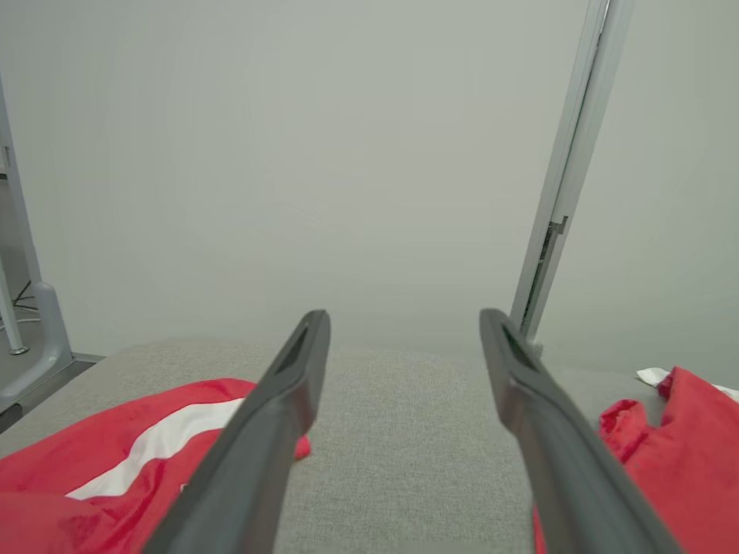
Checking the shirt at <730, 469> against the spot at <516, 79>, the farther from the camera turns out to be the spot at <516, 79>.
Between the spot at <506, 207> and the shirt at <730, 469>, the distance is 20.2 inches.
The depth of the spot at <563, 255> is 27.6 inches.
